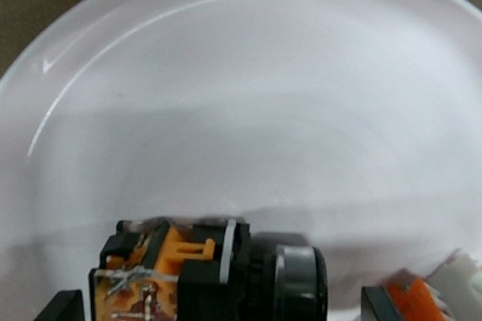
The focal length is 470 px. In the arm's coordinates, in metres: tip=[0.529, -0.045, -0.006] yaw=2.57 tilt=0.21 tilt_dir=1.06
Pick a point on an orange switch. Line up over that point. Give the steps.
Orange switch: pixel (208, 290)
Spot straight below the gripper: (222, 296)
Gap right in the picture ≈ -0.002 m
Gap up in the picture ≈ 0.026 m
Picture right, in the arm's axes = (cos(yaw), sin(yaw)) = (cos(2.57), sin(2.57)) = (-0.841, 0.541)
Picture up, in the arm's axes = (-sin(yaw), cos(yaw)) = (-0.541, -0.841)
Move = gap right × picture right + gap up × picture up = -0.002 × (-0.841, 0.541) + 0.026 × (-0.541, -0.841) = (-0.012, -0.023) m
New position = tip + move = (0.529, -0.045) + (-0.012, -0.023) = (0.517, -0.068) m
Distance to move = √((-0.012)² + (-0.023)²) = 0.026 m
Lined up before moving (within 0.02 m)? 0.026 ≥ 0.02, so no
